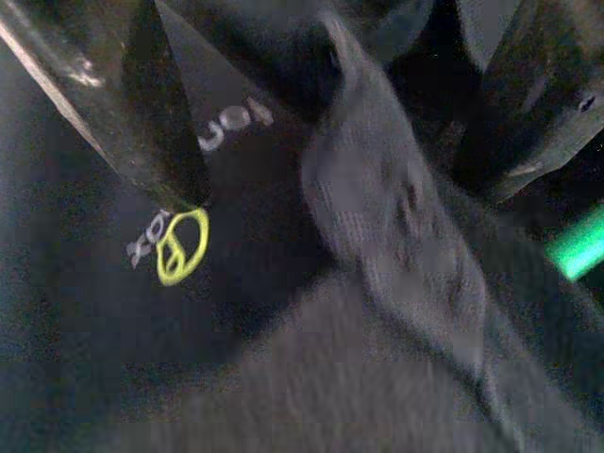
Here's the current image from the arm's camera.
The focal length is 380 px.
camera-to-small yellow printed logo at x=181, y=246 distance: 10.5 centimeters
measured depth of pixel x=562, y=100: 6.2 centimeters
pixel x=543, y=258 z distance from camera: 7.9 centimeters
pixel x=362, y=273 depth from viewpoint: 6.4 centimeters
